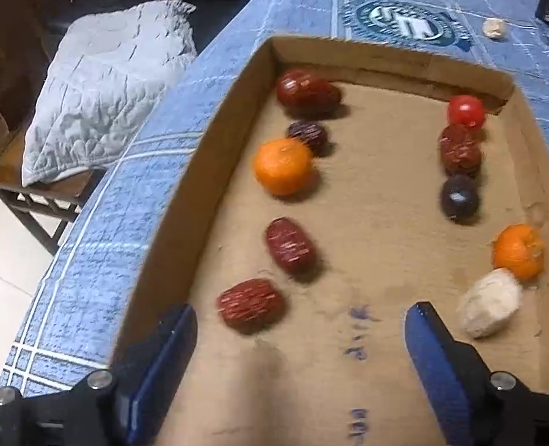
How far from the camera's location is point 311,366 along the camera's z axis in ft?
0.49

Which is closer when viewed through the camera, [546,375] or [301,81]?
[546,375]

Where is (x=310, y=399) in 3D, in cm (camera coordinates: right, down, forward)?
(1.5, 7.6, 14.1)

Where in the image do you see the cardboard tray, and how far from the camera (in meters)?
(211,137), 0.192 meters

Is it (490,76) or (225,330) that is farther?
(490,76)

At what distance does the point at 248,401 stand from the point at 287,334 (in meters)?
0.04

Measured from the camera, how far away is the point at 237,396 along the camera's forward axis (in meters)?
0.14

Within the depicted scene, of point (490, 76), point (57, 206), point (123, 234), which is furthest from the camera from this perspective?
point (57, 206)

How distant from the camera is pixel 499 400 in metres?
0.06

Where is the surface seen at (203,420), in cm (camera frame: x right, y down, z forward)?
(-3.2, 8.6, 13.8)

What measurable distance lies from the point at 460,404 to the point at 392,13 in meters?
0.41

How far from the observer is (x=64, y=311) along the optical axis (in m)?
0.16

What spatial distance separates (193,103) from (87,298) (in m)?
0.16

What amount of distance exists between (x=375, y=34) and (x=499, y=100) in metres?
0.15

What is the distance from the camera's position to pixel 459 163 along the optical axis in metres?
0.19

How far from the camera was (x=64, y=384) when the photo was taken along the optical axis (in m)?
0.14

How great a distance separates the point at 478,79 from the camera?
0.741 ft

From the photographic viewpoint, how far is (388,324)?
0.516 ft
